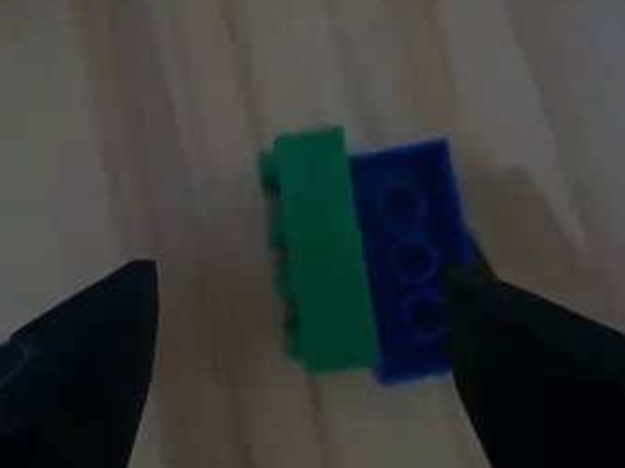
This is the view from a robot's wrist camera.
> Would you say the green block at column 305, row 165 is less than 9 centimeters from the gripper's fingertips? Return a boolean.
True
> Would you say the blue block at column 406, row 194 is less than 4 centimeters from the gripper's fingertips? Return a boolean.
False
